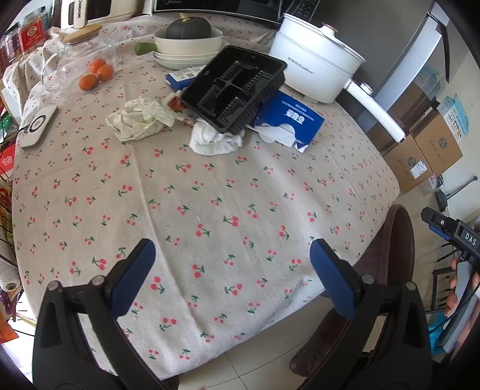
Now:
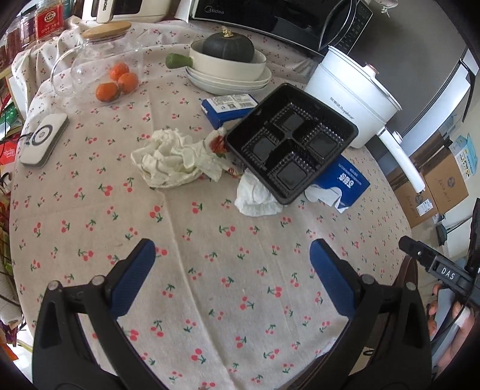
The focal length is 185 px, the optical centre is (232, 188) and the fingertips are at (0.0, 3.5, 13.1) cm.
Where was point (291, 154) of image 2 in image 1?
[235, 99]
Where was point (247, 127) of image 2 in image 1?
[199, 86]
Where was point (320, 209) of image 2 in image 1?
[277, 149]
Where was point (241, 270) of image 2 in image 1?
[196, 200]
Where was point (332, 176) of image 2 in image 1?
[279, 113]
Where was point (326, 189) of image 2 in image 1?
[276, 127]
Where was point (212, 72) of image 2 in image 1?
[174, 52]
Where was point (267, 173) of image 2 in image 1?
[217, 118]
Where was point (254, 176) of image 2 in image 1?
[203, 121]
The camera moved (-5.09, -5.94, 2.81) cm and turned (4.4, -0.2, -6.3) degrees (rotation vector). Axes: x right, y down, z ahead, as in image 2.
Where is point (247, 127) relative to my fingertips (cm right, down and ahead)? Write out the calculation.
Match in image 1: (199, 86)
Lens distortion: too large to triangulate
Estimated depth ~ 21.5 cm
Right of the camera ~ 1.9 cm
Down from the camera ~ -7.4 cm
From the fingertips = (right, down, depth) - fingertips = (1.9, -7.4, 21.5) - (0.0, 3.5, 13.1) = (1.9, -10.9, 8.4) cm
Would the fingertips close on that exact spot? no
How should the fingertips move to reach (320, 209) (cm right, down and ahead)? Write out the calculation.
Match in image 1: (277, 149)
Lens distortion: too large to triangulate
Estimated depth ~ 23.6 cm
Right of the camera ~ 12.3 cm
Down from the camera ~ 2.9 cm
From the fingertips = (right, down, depth) - fingertips = (12.3, 2.9, 23.6) - (0.0, 3.5, 13.1) = (12.3, -0.6, 10.5) cm
Would the fingertips close on that exact spot? no
